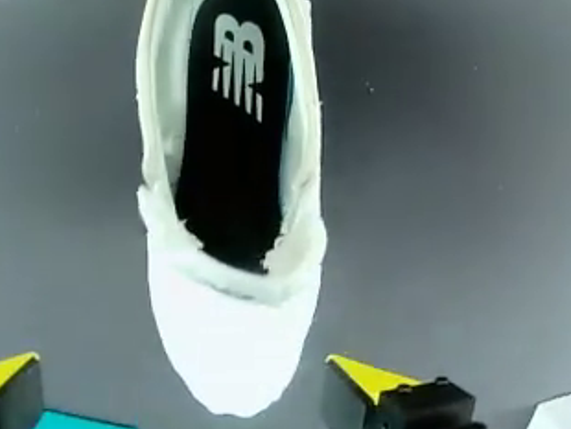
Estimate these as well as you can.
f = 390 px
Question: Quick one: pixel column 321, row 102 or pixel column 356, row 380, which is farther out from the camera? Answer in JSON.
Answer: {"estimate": "pixel column 321, row 102"}

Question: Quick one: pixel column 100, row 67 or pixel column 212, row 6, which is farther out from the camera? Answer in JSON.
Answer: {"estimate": "pixel column 100, row 67"}

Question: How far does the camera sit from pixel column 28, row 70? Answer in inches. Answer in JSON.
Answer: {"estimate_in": 9.3}

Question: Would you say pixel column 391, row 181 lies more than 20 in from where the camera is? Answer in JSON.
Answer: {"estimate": false}

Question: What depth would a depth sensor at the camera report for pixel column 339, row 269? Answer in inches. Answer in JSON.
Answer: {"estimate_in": 10.6}

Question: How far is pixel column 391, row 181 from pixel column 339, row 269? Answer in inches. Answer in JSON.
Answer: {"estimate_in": 2.7}

